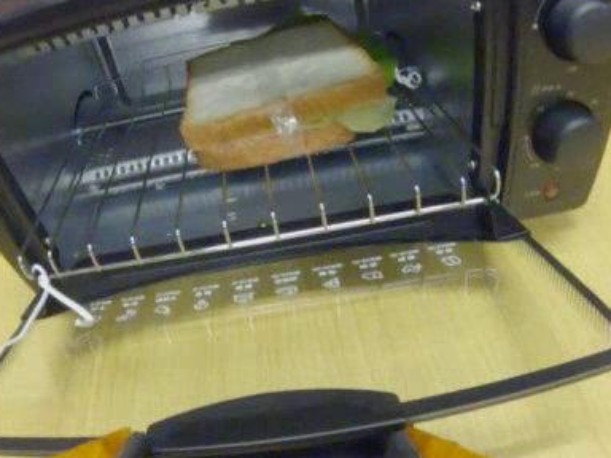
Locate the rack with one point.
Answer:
(256, 205)

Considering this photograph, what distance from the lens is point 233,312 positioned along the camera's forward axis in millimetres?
259

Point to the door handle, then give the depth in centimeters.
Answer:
[272, 436], 13.5 centimeters

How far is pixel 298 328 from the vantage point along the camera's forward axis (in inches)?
9.65

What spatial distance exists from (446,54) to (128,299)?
0.228m

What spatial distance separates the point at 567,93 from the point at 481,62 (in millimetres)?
46

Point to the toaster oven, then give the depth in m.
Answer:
(559, 83), 0.211 m

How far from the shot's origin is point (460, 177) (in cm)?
26.5

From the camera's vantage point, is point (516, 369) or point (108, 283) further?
point (108, 283)

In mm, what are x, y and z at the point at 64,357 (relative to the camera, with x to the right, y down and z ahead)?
(-126, 77, 246)

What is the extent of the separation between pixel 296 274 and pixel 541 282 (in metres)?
0.129

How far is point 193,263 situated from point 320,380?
0.102 m

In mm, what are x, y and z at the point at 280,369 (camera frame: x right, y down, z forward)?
(-11, 73, 227)

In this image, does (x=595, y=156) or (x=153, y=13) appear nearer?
(x=153, y=13)

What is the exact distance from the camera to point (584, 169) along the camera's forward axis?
24.3 cm

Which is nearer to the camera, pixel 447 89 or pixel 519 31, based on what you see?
pixel 519 31

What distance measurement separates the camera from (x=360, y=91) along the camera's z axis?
0.914ft

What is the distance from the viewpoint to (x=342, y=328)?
24.2 centimetres

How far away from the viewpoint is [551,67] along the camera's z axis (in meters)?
0.205

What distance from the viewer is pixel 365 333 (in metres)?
0.238
